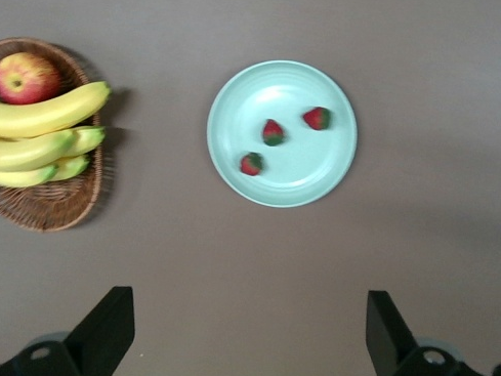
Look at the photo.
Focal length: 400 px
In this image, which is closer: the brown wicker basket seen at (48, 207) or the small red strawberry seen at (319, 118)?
the small red strawberry
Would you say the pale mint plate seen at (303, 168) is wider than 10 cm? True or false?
true
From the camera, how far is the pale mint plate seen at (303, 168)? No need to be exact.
56 cm
